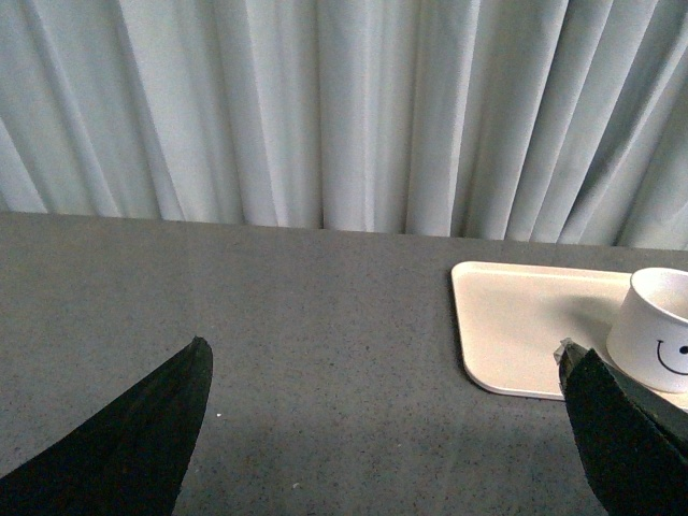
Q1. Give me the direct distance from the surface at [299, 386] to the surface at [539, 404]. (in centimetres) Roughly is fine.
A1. Around 22 centimetres

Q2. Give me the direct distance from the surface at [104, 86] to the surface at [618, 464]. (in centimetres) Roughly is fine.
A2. Around 72 centimetres

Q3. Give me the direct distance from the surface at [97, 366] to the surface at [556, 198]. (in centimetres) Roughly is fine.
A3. Around 62 centimetres

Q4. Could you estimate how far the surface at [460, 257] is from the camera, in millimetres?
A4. Around 620 millimetres

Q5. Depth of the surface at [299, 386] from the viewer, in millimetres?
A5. Around 400 millimetres

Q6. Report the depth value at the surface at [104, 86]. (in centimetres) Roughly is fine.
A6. Around 61 centimetres

